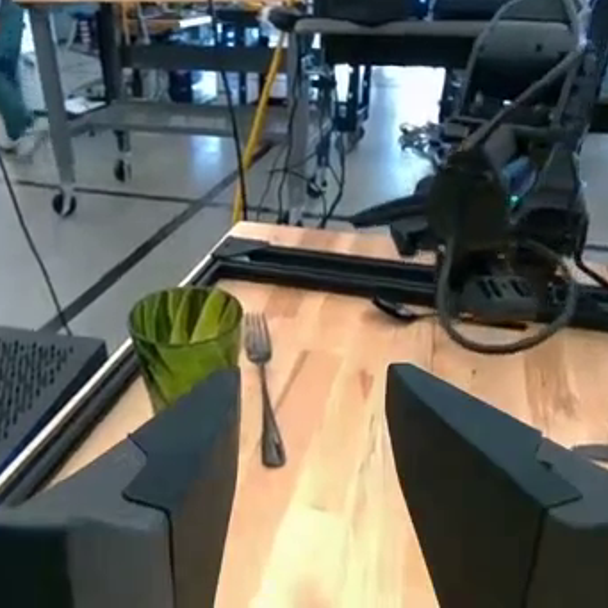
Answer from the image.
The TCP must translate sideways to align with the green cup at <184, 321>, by 82 mm left.
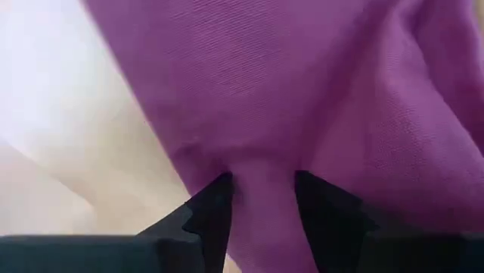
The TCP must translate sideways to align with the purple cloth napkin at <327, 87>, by 25 mm right.
